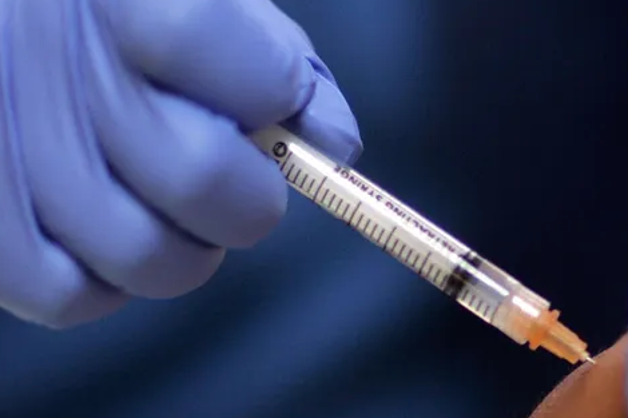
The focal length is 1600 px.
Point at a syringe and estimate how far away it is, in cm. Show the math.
Position in the image: (421, 246)
Endpoints: (255, 134), (592, 358)
Apparent span = √((592 - 255)² + (358 - 134)²) = 405 px
True span ≈ 7.6 cm
Distance = focal length × true span / apparent span = 1600 × 7.6 / 405 = 30.0 cm
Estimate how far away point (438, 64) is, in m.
0.416
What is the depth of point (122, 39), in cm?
29.5
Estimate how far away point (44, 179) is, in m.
0.306
